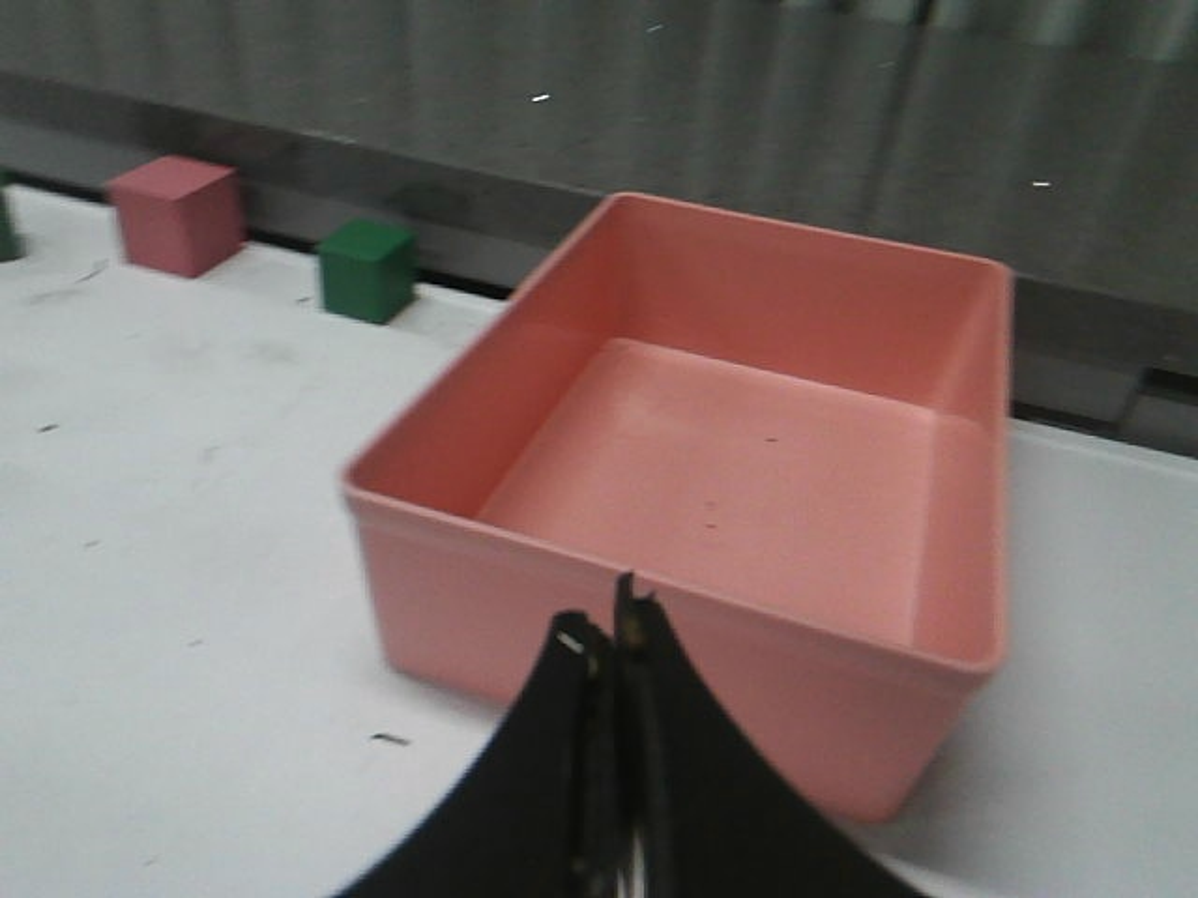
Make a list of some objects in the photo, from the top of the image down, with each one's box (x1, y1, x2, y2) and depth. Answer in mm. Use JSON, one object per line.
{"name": "red cube", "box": [107, 155, 245, 277], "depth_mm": 629}
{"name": "pink plastic bin", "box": [344, 195, 1011, 819], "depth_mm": 544}
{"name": "green cube", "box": [316, 219, 416, 324], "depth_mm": 599}

